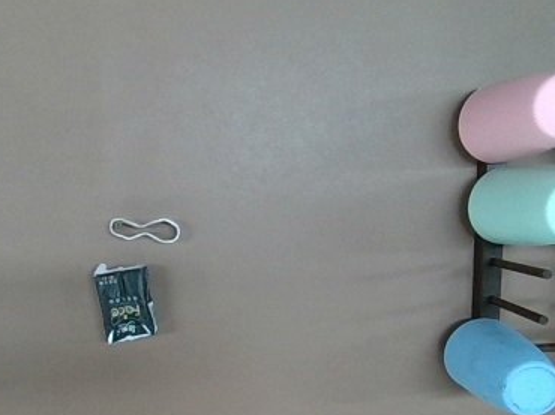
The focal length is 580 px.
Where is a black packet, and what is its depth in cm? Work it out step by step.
Position in the image: (125, 304)
Endpoints: (118, 266), (132, 340)
Size in the image = √((132 − 118)² + (340 − 266)²) = 75 px
Real size ≈ 7.6 cm
Distance from the camera = focal length × real size ÷ size in the image = 580 × 7.6 ÷ 75 = 58.8 cm
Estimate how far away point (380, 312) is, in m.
0.613
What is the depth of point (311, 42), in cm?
56.9
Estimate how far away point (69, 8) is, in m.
0.565
